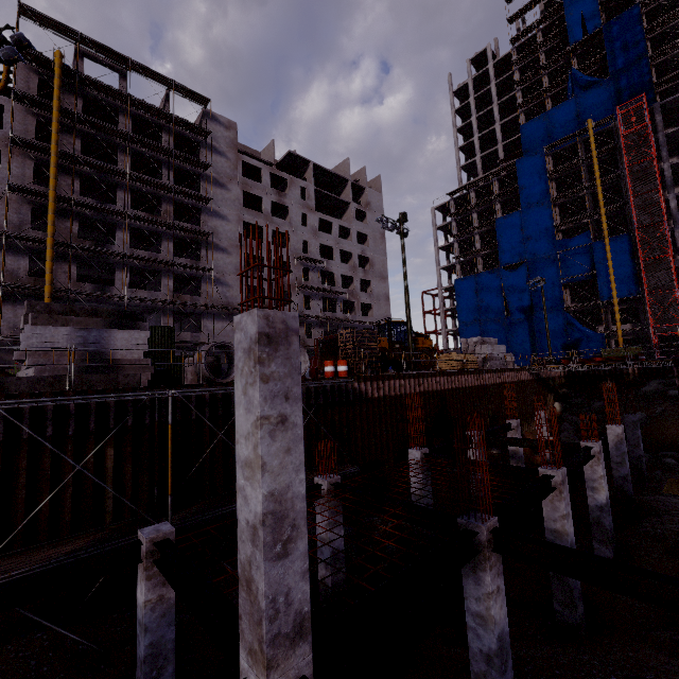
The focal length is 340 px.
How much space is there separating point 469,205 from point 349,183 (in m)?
20.9

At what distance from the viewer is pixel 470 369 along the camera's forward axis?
1075 inches

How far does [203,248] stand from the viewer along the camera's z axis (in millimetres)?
37938

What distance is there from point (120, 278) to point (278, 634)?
36.0 meters

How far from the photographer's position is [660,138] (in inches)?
1647

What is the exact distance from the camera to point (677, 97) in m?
41.2

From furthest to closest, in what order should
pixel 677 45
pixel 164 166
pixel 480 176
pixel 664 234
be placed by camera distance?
pixel 480 176, pixel 677 45, pixel 664 234, pixel 164 166

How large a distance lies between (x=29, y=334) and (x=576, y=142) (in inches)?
2535

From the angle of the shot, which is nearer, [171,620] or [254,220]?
[171,620]

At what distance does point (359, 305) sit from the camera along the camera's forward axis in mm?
53969

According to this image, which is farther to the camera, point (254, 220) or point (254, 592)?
point (254, 220)

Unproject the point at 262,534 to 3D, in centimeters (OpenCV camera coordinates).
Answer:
(-84, 212, 369)

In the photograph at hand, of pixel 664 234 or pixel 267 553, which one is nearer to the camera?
pixel 267 553

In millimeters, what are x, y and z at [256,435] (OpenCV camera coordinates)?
(-948, 1093, 3863)

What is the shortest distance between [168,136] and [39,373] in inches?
1371

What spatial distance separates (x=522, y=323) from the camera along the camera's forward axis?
51188mm

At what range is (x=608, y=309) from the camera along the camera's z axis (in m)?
45.1

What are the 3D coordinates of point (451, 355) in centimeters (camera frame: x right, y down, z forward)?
(921, 135, 2794)

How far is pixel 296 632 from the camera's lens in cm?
382

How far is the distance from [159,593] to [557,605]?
1105 centimetres

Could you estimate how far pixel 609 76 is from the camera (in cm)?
4762

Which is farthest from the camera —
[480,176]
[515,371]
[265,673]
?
[480,176]

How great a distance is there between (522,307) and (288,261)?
5434 centimetres
